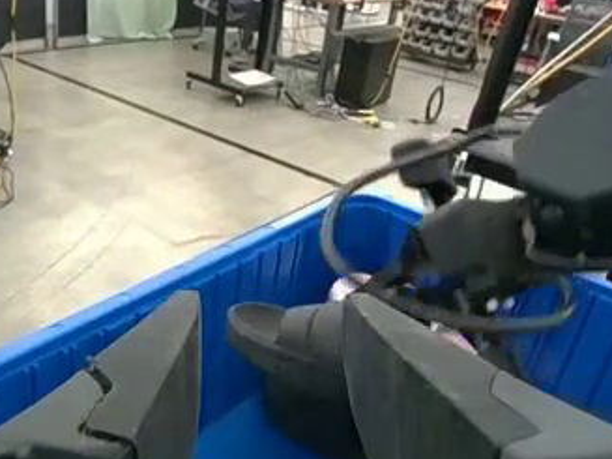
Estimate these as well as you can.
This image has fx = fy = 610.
Less than 4.4 feet from the camera: is that where the surface at (283,276) is? Answer: yes
please estimate depth for the surface at (27,102)
Report lengths in feet. Say it as you would aloud. Answer: thirteen feet
How far into the scene is the surface at (34,298), counting from the camera? Report lengths in feet. Say it as you would aloud. Answer: seven feet
Say the depth of the surface at (186,177). Report lengths in feet. Say it as you would aloud. Answer: eleven feet
